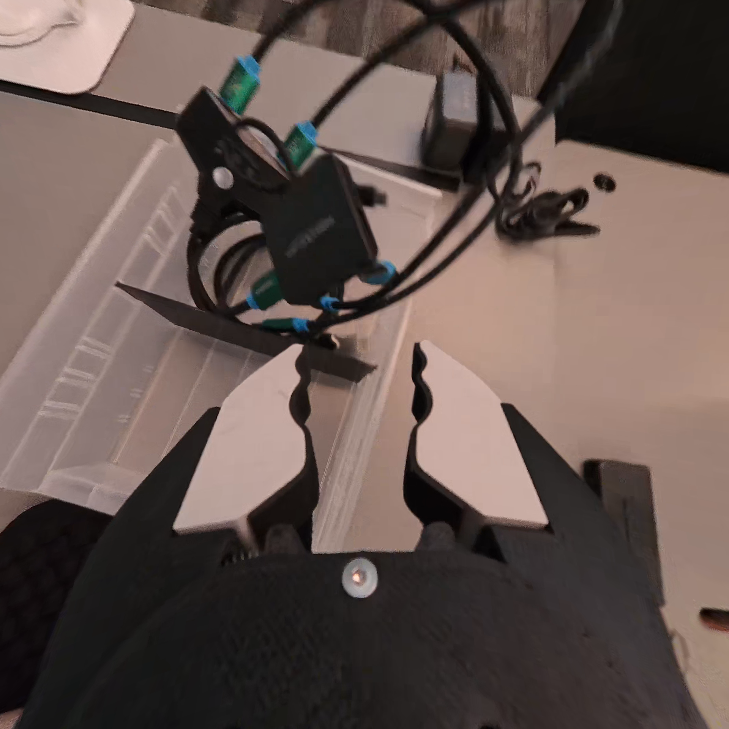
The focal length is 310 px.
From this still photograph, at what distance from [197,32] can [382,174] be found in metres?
0.378

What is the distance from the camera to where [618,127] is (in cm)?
52.7

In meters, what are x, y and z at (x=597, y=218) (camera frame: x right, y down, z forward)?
(0.312, -0.194, 0.408)

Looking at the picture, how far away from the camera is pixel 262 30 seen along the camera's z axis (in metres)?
1.369

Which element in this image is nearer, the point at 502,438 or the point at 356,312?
the point at 502,438

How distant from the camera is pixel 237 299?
0.305m

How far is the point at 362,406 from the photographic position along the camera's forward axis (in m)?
0.272

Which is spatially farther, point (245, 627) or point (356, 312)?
point (356, 312)

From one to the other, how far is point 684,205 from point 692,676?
1.811 feet

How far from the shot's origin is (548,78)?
0.482 m

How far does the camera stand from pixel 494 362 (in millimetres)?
320

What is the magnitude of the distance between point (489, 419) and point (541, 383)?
0.922ft

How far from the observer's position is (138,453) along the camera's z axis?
263mm

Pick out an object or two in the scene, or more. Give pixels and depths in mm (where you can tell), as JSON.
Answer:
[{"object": "dark power adapter", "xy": [453, 118], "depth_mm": 315}, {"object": "black HDMI switch", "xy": [319, 232], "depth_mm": 158}, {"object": "coiled black cable", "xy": [548, 213]}, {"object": "clear plastic bin", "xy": [98, 335]}, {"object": "black clamp", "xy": [221, 165], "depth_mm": 223}]

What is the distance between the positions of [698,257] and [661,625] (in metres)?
0.564

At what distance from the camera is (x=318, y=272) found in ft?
0.537

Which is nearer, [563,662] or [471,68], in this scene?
[563,662]

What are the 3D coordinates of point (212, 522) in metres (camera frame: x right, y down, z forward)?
(-0.031, 0.032, 0.062)
